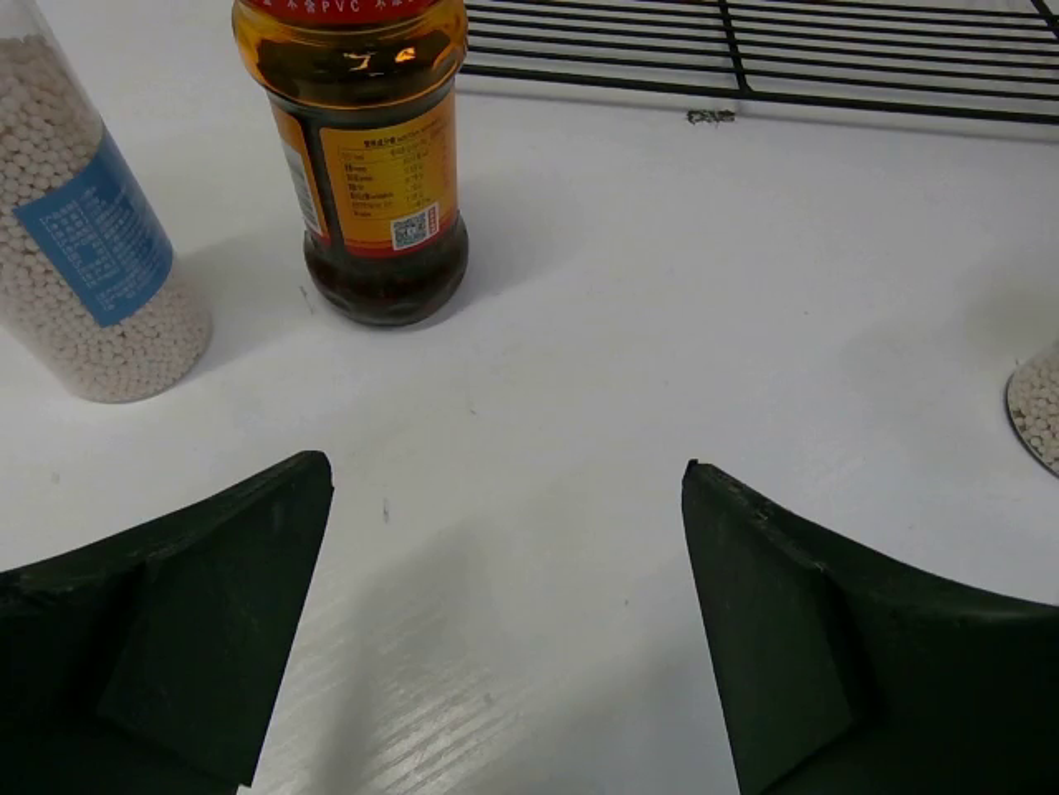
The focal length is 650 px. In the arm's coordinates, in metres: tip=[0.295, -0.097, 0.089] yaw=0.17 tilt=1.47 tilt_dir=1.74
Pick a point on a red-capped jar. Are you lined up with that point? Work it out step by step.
Red-capped jar: pixel (354, 73)
Going straight down, the gripper lands at: (496, 586)
Offset right in the image ≈ -0.045 m
Offset up in the image ≈ 0.100 m
Image right, in the arm's axes = (cos(yaw), sin(yaw)) = (cos(0.17), sin(0.17)) = (0.986, 0.169)
Image up, in the arm's axes = (-sin(yaw), cos(yaw)) = (-0.169, 0.986)
Move = offset right × image right + offset up × image up = -0.045 × (0.986, 0.169) + 0.100 × (-0.169, 0.986) = (-0.061, 0.091) m
New position = tip + move = (0.295, -0.097) + (-0.061, 0.091) = (0.234, -0.006) m
Distance to move = √((-0.061)² + 0.091²) = 0.110 m
Lined up (within 0.02 m)? 0.110 ≥ 0.02, so no
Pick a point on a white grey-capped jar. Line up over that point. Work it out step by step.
White grey-capped jar: pixel (93, 297)
Going straight down, the gripper lands at: (496, 586)
Offset right in the image ≈ -0.129 m
Offset up in the image ≈ 0.067 m
Image right, in the arm's axes = (cos(yaw), sin(yaw)) = (cos(0.17), sin(0.17)) = (0.986, 0.169)
Image up, in the arm's axes = (-sin(yaw), cos(yaw)) = (-0.169, 0.986)
Move = offset right × image right + offset up × image up = -0.129 × (0.986, 0.169) + 0.067 × (-0.169, 0.986) = (-0.139, 0.044) m
New position = tip + move = (0.295, -0.097) + (-0.139, 0.044) = (0.156, -0.053) m
Distance to move = √((-0.139)² + 0.044²) = 0.146 m
Lined up before moving (within 0.02 m)? 0.146 ≥ 0.02, so no
